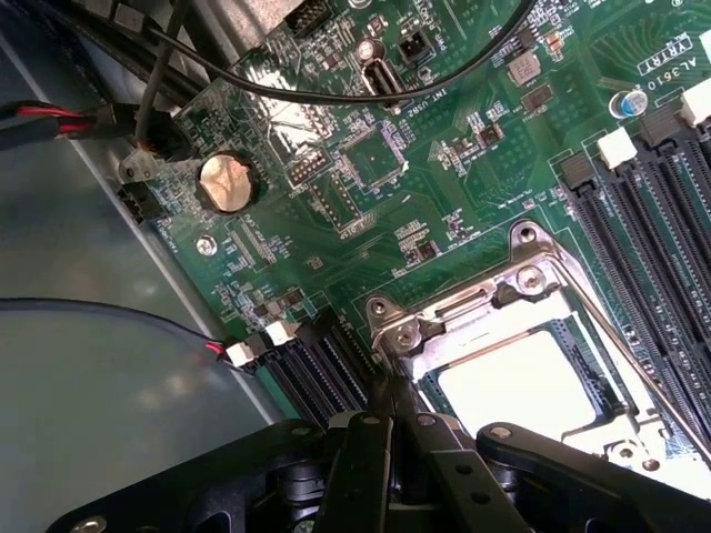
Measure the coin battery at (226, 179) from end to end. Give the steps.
Actual size ≈ 2.0 cm
Edge pixels: (226, 154), (226, 212)
Size in the image = 212 - 154 = 58 px
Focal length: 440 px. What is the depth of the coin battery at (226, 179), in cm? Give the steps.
Distance = focal length × actual size / size in the image = 440 × 2.0 / 58 = 15.2 cm
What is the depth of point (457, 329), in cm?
14.8
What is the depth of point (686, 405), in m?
0.141
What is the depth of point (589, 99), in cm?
12.3
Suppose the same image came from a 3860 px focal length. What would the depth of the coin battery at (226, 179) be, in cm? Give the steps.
Distance = focal length × actual size / size in the image = 3860 × 2.0 / 58 = 133.1 cm
